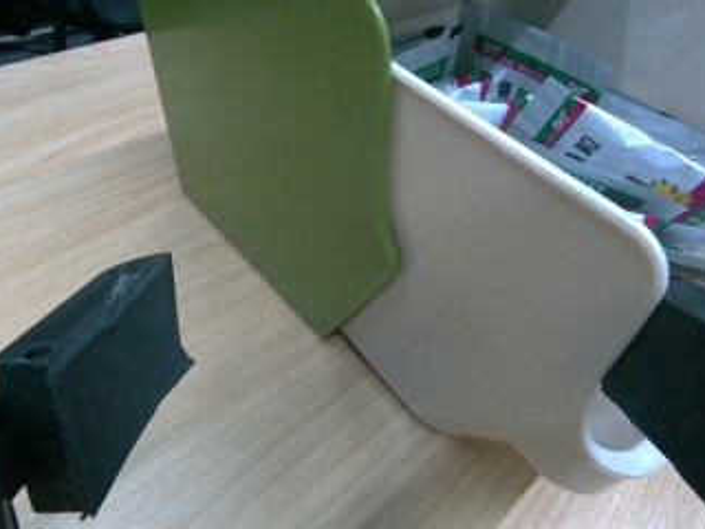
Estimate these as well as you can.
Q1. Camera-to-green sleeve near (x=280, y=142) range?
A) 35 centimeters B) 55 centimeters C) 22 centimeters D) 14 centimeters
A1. D

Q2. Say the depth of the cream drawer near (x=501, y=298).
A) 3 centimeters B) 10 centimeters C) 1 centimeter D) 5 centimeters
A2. B

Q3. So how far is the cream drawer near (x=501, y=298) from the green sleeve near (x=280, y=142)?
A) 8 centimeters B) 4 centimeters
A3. A

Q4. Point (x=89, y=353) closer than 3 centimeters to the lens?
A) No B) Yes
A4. A

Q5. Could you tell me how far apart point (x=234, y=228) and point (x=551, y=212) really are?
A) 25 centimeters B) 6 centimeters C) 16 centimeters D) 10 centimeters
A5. C

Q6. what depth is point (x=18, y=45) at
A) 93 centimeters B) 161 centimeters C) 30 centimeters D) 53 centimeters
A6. B

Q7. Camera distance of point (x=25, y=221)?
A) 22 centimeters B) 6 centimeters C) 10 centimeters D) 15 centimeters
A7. A

